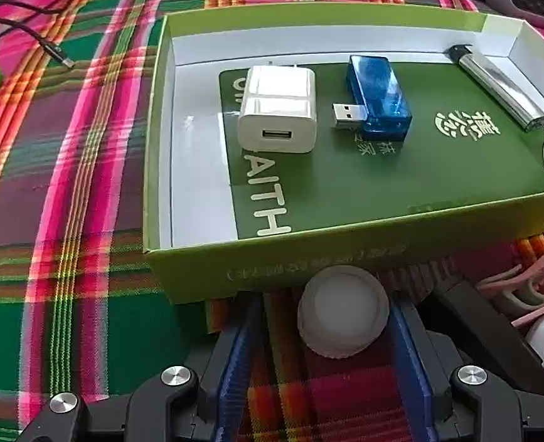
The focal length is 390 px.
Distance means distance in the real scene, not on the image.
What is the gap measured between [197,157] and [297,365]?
0.318 ft

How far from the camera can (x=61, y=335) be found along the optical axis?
12.3 centimetres

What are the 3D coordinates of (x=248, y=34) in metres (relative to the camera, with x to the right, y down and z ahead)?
(-0.016, -0.104, 0.198)

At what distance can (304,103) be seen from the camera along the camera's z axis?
158mm

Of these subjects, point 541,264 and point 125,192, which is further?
point 125,192

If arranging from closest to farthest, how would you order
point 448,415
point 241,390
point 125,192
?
1. point 448,415
2. point 241,390
3. point 125,192

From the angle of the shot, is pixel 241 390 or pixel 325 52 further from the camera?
pixel 325 52

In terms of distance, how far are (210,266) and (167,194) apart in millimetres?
50

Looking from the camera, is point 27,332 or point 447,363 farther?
point 27,332

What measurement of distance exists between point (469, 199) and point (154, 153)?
13.2 centimetres

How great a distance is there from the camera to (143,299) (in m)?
0.133

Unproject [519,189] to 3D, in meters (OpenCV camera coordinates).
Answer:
(0.120, -0.015, 0.160)

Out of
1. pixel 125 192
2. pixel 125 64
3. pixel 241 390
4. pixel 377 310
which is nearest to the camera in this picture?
pixel 241 390

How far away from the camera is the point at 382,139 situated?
17.3 centimetres

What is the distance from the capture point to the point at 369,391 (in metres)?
0.115

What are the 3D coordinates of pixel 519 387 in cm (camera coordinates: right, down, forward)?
(7.0, 5.0, 8.8)

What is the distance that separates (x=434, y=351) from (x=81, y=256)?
129mm

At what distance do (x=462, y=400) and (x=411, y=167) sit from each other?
0.117 meters

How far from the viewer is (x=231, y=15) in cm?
18.7

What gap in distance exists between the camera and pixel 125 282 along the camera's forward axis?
0.136 m

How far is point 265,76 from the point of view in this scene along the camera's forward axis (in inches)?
6.63

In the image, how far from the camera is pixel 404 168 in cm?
16.5
